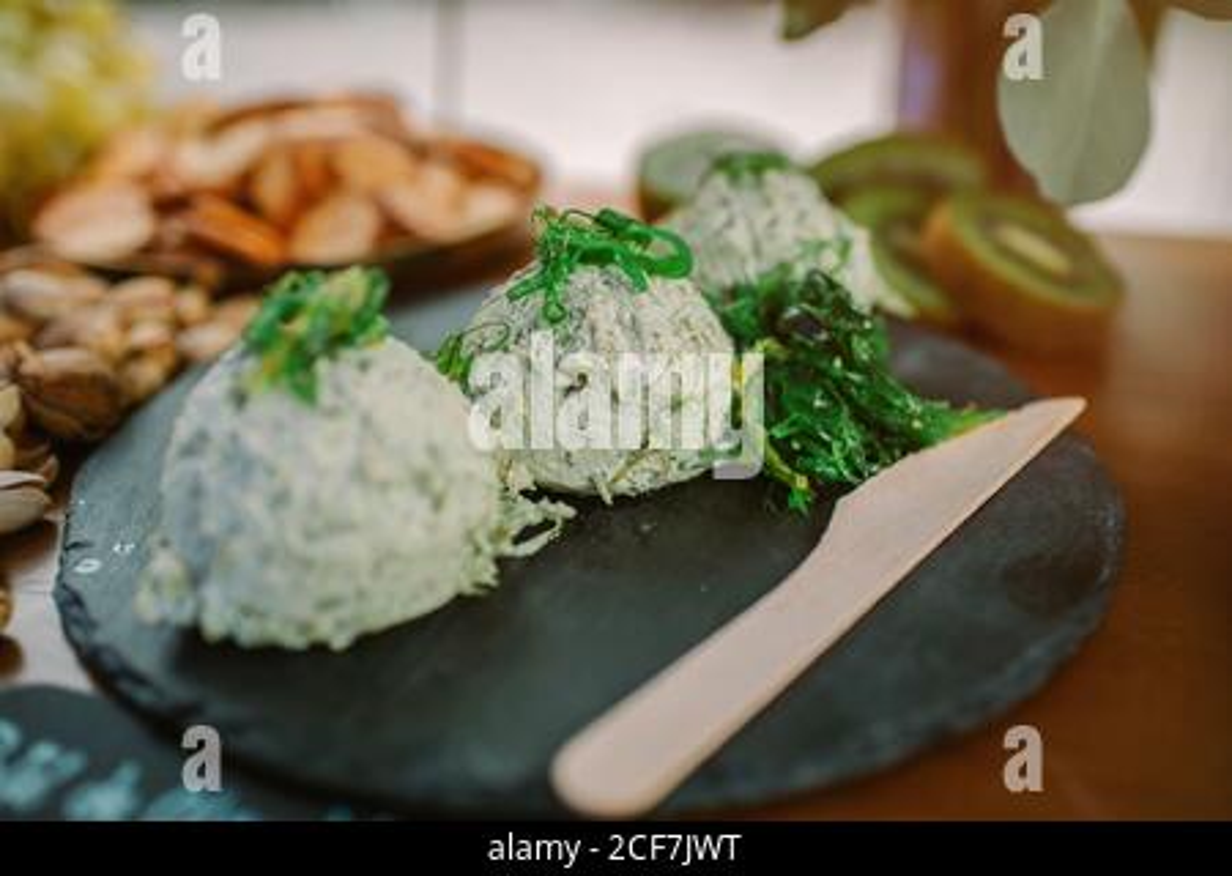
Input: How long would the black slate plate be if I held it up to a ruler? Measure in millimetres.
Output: 243 mm.
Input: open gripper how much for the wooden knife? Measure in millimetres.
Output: 19 mm.
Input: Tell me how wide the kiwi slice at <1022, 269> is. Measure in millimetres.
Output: 47 mm.
